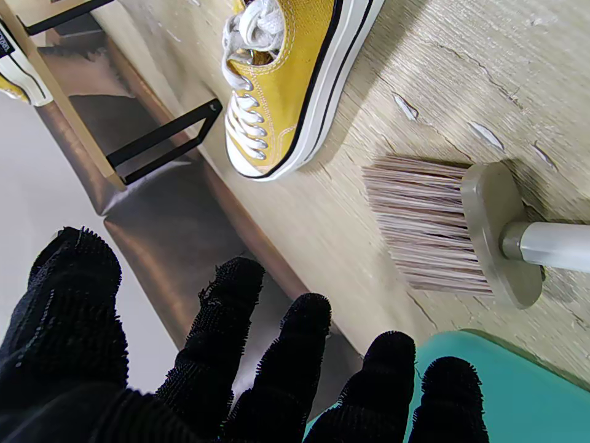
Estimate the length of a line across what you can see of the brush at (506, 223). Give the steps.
True span ≈ 5.4 cm
Endpoints: (493, 295), (514, 182)
Span in the image = √((514 − 493)² + (295 − 182)²) = 115 px
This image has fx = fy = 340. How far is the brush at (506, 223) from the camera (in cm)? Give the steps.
Depth = focal length × true span / span in the image = 340 × 5.4 / 115 = 16.0 cm
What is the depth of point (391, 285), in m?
0.288
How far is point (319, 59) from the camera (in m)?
0.165
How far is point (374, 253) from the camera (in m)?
0.286
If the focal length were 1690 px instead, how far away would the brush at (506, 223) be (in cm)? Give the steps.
Depth = focal length × true span / span in the image = 1690 × 5.4 / 115 = 79.4 cm
